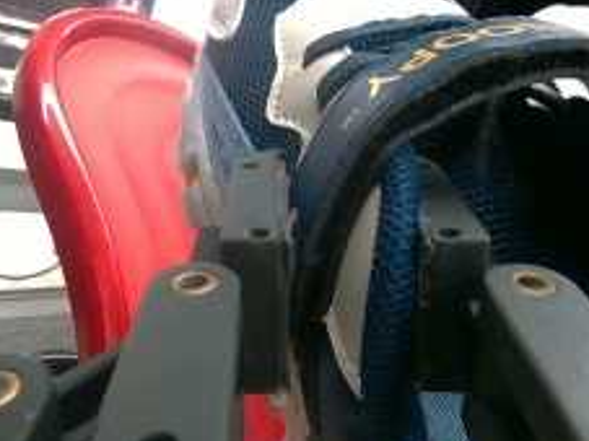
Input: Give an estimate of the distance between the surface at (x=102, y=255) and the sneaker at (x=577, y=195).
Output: 6.0 in.
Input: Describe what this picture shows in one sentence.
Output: A grey robot gripper is holding the strap area of a blue and white shoe, with a shiny red plastic object behind it on the left.
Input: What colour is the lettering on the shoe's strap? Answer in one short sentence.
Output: The lettering is yellow-orange.
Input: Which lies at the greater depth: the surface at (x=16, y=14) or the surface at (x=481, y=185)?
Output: The surface at (x=16, y=14).
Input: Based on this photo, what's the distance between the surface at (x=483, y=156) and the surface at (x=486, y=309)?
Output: 2.5 in.
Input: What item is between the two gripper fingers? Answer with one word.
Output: Shoe
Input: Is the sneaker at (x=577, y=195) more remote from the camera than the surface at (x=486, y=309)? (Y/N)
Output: Y.
